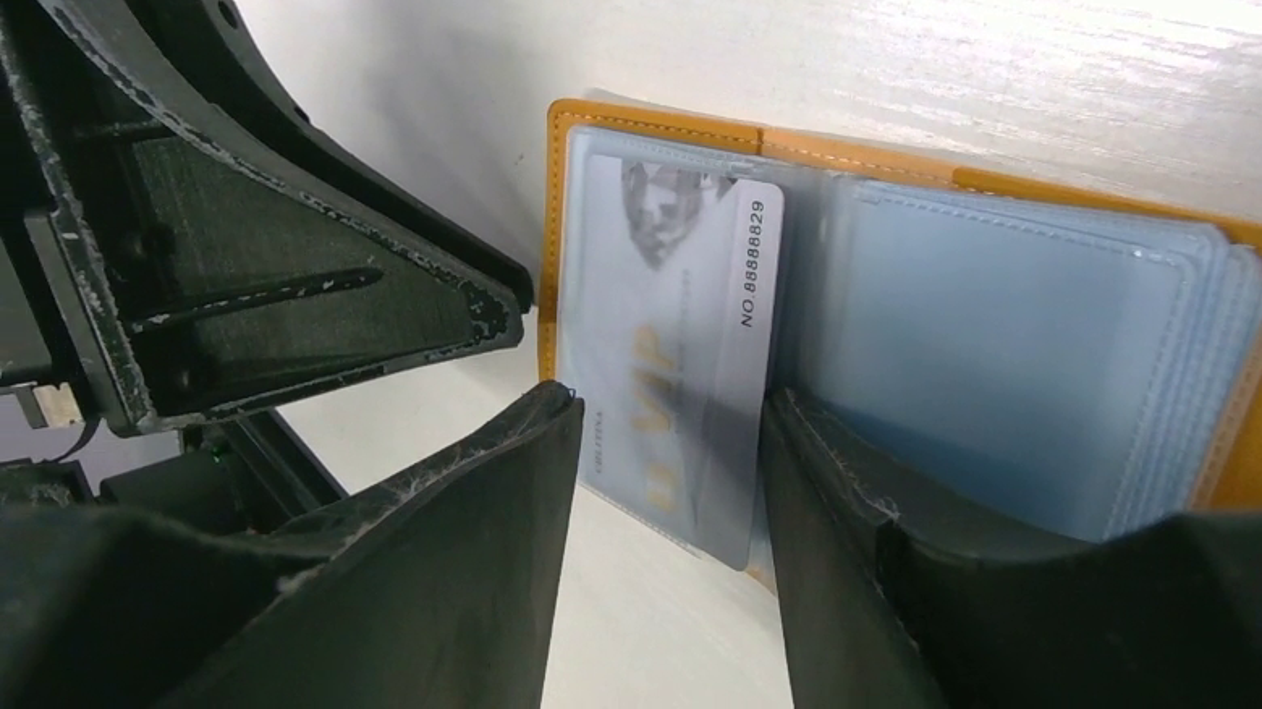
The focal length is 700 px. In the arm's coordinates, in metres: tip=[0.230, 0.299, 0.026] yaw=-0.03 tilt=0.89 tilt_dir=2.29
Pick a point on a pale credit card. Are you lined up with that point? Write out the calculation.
Pale credit card: pixel (664, 308)
Spot straight below the gripper: (692, 392)
Error right in the picture: about -0.009 m
Error up in the picture: about 0.018 m
Picture right, in the arm's axes = (cos(yaw), sin(yaw)) = (cos(-0.03), sin(-0.03)) = (1.000, -0.030)
Picture up, in the arm's axes = (-sin(yaw), cos(yaw)) = (0.030, 1.000)
Move = error right * picture right + error up * picture up = -0.009 * (1.000, -0.030) + 0.018 * (0.030, 1.000) = (-0.008, 0.018) m
Target = tip + move = (0.230, 0.299) + (-0.008, 0.018) = (0.222, 0.317) m
Length of the move = sqrt((-0.008)^2 + 0.018^2) = 0.01970 m
Lined up (within 0.02 m)? 0.01970 < 0.02, so yes
